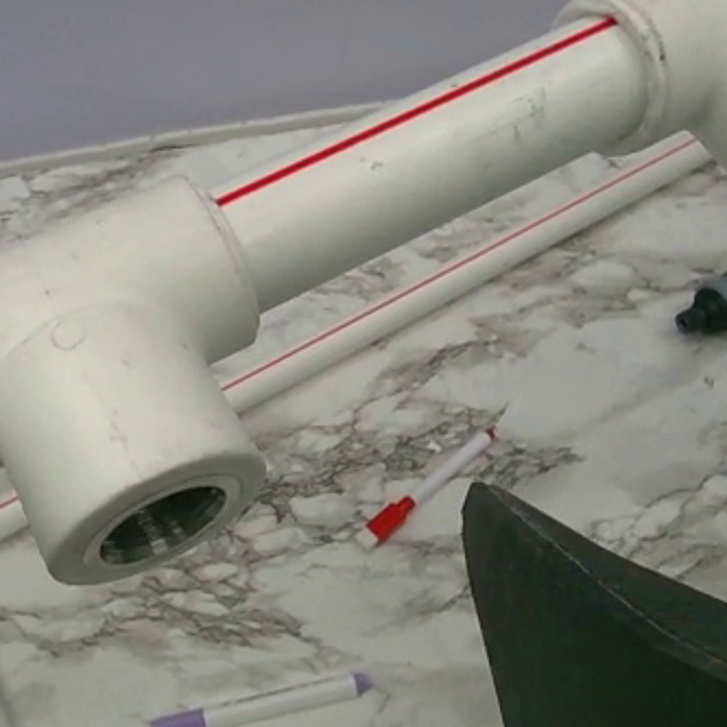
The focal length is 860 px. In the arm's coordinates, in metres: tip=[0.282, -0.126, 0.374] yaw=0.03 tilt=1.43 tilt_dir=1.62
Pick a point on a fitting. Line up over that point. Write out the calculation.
Fitting: pixel (53, 363)
Where the gripper would land: (208, 503)
Gap right in the picture: about -0.020 m
Gap up in the picture: about 0.011 m
Picture right, in the arm's axes = (cos(yaw), sin(yaw)) = (cos(0.03), sin(0.03)) = (1.000, 0.030)
Picture up, in the arm's axes = (-sin(yaw), cos(yaw)) = (-0.030, 1.000)
Move = gap right * picture right + gap up * picture up = -0.020 * (1.000, 0.030) + 0.011 * (-0.030, 1.000) = (-0.020, 0.010) m
Goal = tip + move = (0.282, -0.126) + (-0.020, 0.010) = (0.262, -0.116) m
Distance to move = sqrt((-0.020)^2 + 0.010^2) = 0.022 m
Lined up already (within 0.02 m)? 0.022 >= 0.02, so no
